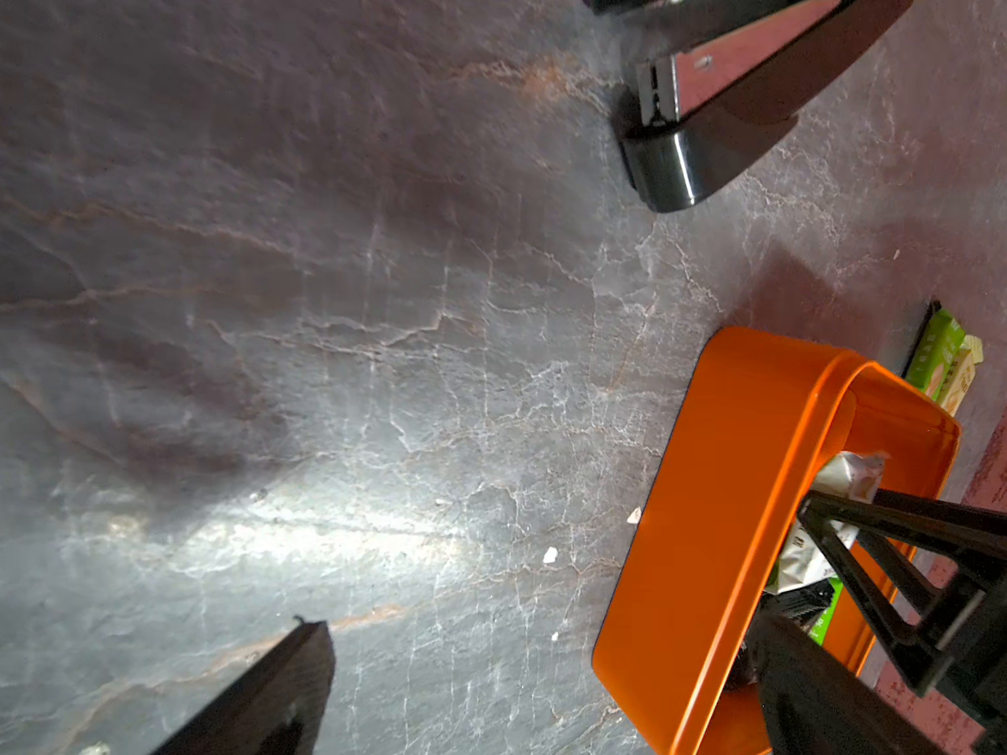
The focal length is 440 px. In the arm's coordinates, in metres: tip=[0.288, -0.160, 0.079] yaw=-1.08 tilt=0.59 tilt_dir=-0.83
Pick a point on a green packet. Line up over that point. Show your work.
Green packet: at (943, 334)
Where the gripper would land: (432, 492)
Gap right in the picture: about 0.389 m
Gap up in the picture: about 0.007 m
Picture right, in the arm's axes = (cos(yaw), sin(yaw)) = (cos(-1.08), sin(-1.08)) = (0.471, -0.882)
Picture up, in the arm's axes = (-sin(yaw), cos(yaw)) = (0.882, 0.471)
Move = gap right * picture right + gap up * picture up = 0.389 * (0.471, -0.882) + 0.007 * (0.882, 0.471) = (0.189, -0.340) m
New position = tip + move = (0.288, -0.160) + (0.189, -0.340) = (0.477, -0.500) m
Distance to move = sqrt(0.189^2 + (-0.340)^2) = 0.389 m
Lined up already (within 0.02 m)? 0.389 >= 0.02, so no
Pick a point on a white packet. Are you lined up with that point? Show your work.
White packet: at (851, 473)
Where the gripper would land: (432, 492)
Gap right in the picture: about 0.193 m
Gap up in the picture: about -0.029 m (as if seen from straight overhead; perspective puts the point's pixel above the landing spot)
Picture right, in the arm's axes = (cos(yaw), sin(yaw)) = (cos(-1.08), sin(-1.08)) = (0.471, -0.882)
Picture up, in the arm's axes = (-sin(yaw), cos(yaw)) = (0.882, 0.471)
Move = gap right * picture right + gap up * picture up = 0.193 * (0.471, -0.882) + (-0.029) * (0.882, 0.471) = (0.065, -0.184) m
New position = tip + move = (0.288, -0.160) + (0.065, -0.184) = (0.353, -0.344) m
Distance to move = sqrt(0.065^2 + (-0.184)^2) = 0.195 m
Lined up (within 0.02 m)? 0.195 >= 0.02, so no
